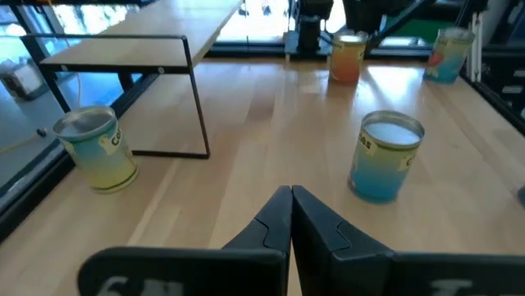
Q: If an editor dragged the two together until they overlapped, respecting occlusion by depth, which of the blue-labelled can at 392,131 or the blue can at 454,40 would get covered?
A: The blue can.
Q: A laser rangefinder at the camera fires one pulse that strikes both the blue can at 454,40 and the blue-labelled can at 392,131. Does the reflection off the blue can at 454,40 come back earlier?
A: No.
